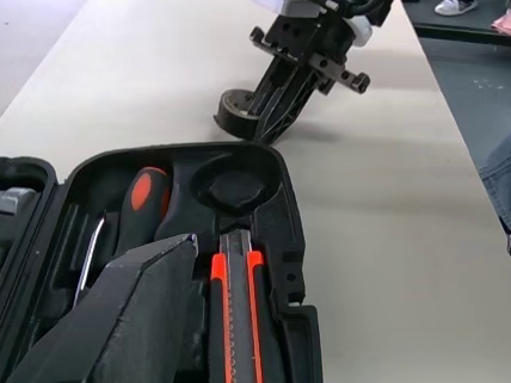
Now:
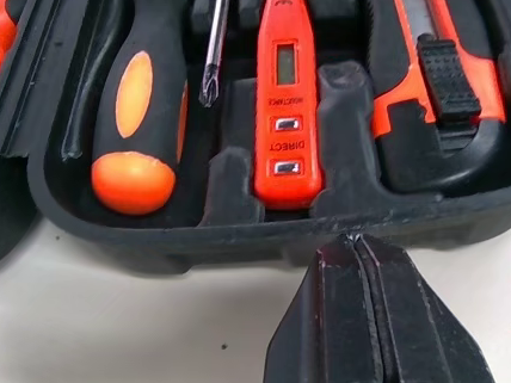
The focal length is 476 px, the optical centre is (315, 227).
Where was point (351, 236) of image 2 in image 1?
out of view
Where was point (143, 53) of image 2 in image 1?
out of view
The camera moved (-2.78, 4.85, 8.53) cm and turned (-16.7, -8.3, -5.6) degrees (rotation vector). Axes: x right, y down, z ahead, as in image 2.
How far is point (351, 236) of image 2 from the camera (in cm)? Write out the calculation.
In image 1: out of view, so can't triangulate
Depth by eye ≈ 10.0 cm
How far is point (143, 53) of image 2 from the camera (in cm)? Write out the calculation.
In image 1: out of view, so can't triangulate
Depth by eye ≈ 14.5 cm
